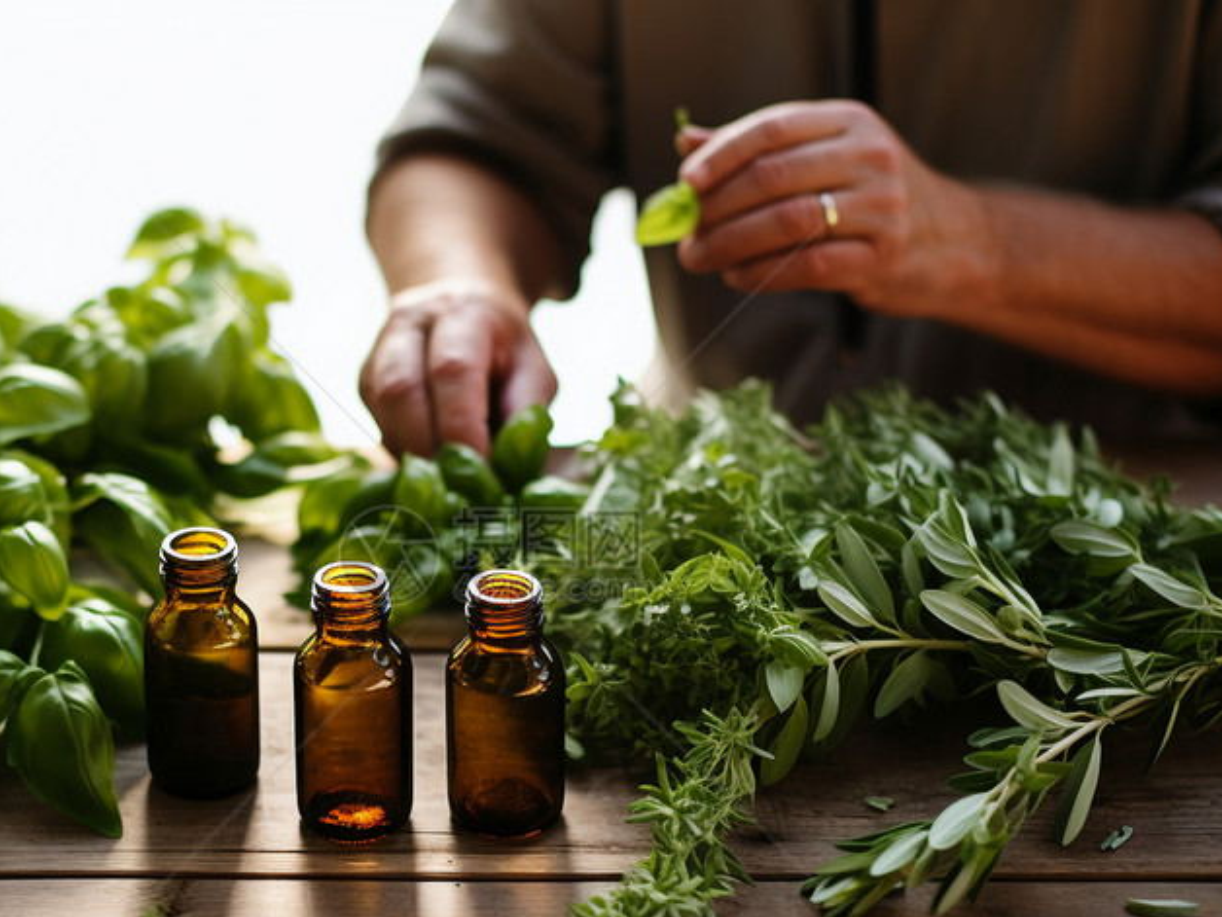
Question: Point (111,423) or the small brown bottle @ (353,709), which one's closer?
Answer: the small brown bottle @ (353,709)

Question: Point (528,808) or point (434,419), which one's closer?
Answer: point (528,808)

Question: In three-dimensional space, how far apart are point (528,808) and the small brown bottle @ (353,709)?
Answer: 5.7cm

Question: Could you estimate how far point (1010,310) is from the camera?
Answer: 83.7cm

